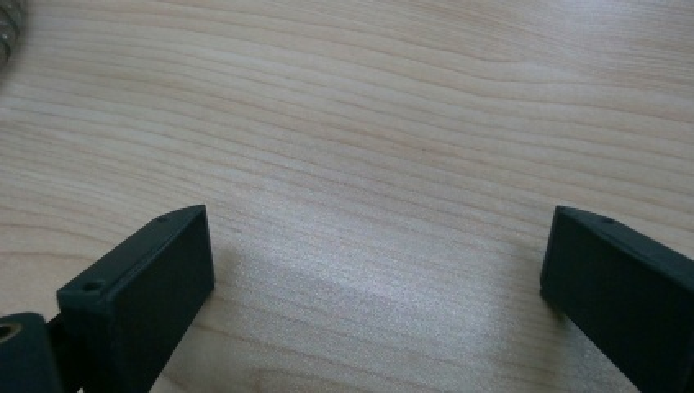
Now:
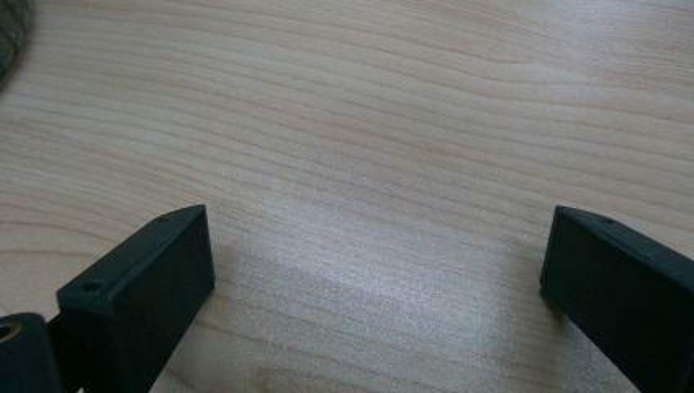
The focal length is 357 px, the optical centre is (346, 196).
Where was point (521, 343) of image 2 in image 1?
[514, 341]
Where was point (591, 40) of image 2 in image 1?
[584, 38]
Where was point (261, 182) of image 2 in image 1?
[254, 183]
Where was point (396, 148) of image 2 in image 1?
[390, 147]
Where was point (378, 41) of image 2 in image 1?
[372, 41]
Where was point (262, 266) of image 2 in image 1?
[255, 266]
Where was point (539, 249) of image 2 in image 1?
[533, 248]
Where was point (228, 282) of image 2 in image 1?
[222, 283]
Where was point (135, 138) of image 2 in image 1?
[128, 139]
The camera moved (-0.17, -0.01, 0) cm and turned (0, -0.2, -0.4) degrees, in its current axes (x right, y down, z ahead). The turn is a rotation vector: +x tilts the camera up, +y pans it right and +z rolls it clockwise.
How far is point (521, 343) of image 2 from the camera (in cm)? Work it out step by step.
Same point in image 1: (514, 341)
Lens distortion: small
Without the rotation = (514, 341) rotated by (0, 0.2, 0.4) degrees = (515, 342)
Shift in x = 515 − 521 = -6 px, too small to triangulate
Estimated depth ≈ 9.5 cm
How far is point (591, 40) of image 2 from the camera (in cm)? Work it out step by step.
Same point in image 1: (584, 38)
Lens distortion: small
Without the rotation = (584, 38) rotated by (0, 0.2, 0.4) degrees = (587, 39)
Shift in x = 587 − 591 = -4 px, too small to triangulate
Estimated depth ≈ 14.5 cm
